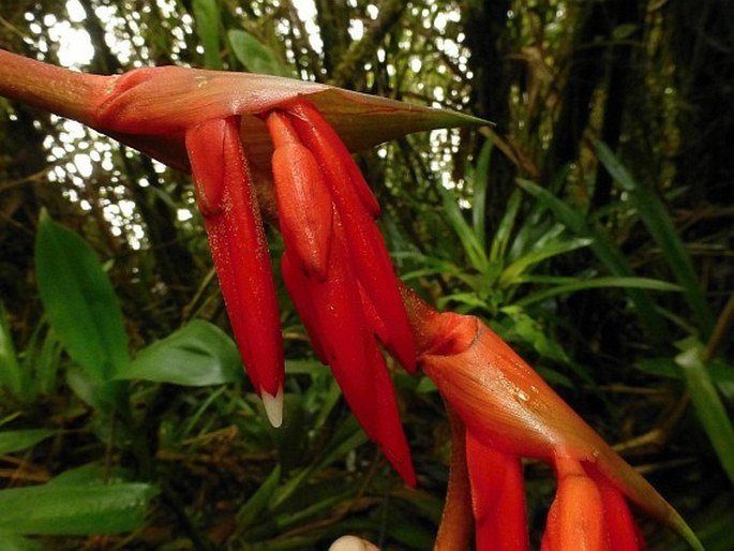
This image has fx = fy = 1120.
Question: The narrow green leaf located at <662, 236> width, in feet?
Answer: Roughly 0.1 ft

